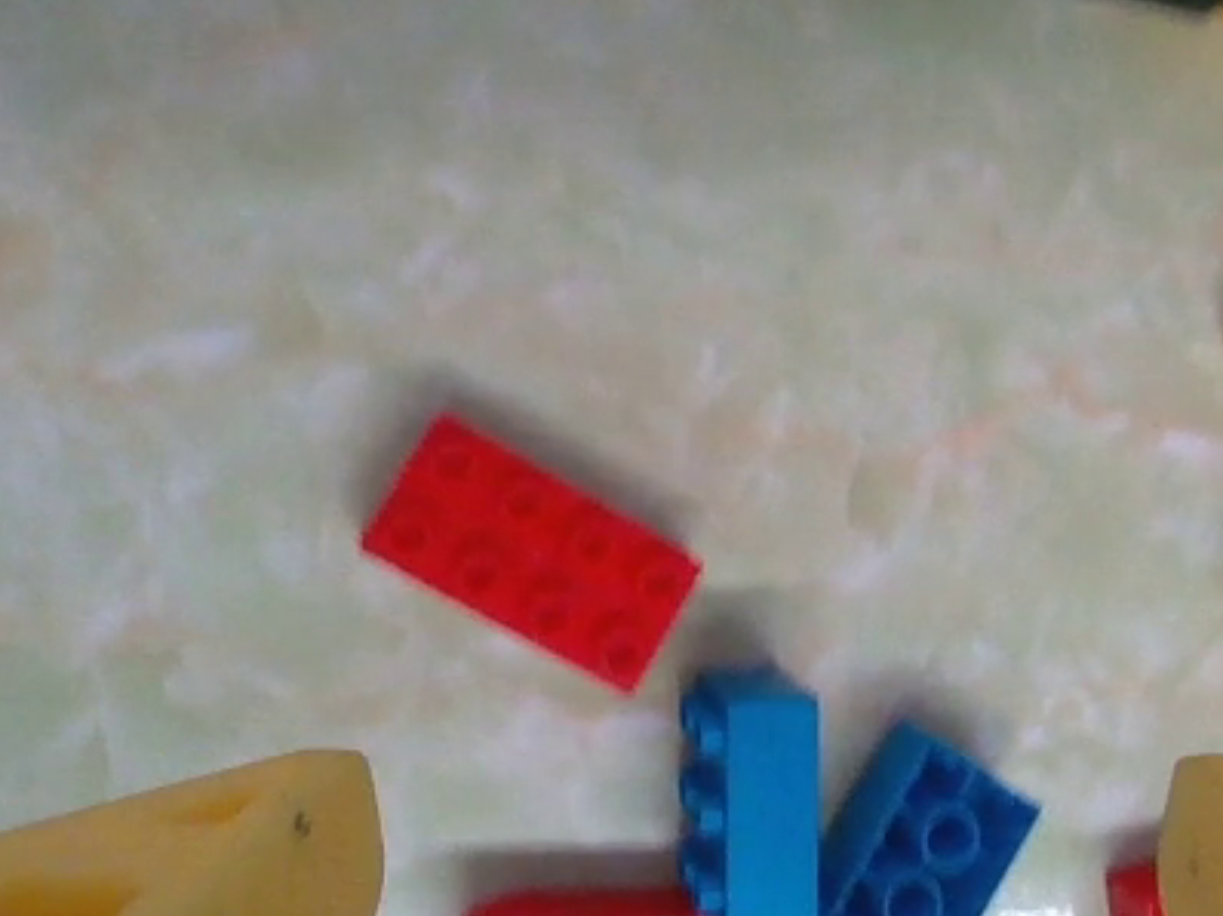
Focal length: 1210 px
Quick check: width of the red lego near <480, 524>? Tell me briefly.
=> 0.030m, roughly.
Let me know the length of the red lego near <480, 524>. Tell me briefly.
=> Estimated 0.062m.
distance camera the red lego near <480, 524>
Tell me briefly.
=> About 0.241m.
